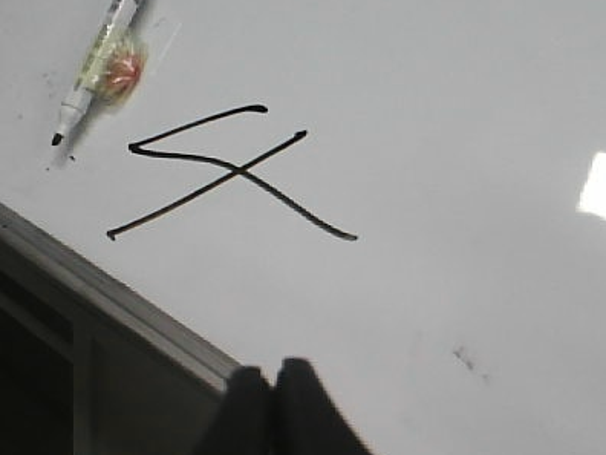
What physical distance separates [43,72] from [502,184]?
31.0cm

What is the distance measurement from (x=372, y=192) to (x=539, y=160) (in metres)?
0.081

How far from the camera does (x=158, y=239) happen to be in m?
0.414

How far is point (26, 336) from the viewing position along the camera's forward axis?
0.578m

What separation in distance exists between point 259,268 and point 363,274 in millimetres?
56

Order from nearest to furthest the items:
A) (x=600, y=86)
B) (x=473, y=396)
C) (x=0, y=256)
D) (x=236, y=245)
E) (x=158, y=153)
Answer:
1. (x=473, y=396)
2. (x=600, y=86)
3. (x=236, y=245)
4. (x=158, y=153)
5. (x=0, y=256)

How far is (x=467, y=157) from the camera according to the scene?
14.67 inches

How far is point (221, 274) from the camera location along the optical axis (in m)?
0.393

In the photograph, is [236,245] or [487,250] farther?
[236,245]

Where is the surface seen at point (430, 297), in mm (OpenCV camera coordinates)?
(59, 33, 352)

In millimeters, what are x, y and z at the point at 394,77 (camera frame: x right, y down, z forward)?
(49, -81, 403)

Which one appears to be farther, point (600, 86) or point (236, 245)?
point (236, 245)

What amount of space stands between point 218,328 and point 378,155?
122mm

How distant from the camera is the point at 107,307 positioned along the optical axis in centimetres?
40.2

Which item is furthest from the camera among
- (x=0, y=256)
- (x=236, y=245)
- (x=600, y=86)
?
(x=0, y=256)

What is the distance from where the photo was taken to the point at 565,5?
15.09 inches

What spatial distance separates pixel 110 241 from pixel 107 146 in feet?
0.210

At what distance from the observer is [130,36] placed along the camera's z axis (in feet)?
1.550

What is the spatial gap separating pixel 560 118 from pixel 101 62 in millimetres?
264

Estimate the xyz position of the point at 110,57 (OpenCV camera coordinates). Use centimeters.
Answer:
(-11.7, -10.3, 45.1)

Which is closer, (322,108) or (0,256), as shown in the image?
(322,108)

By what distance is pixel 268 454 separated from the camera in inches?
3.47

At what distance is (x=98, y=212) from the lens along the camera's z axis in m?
0.435
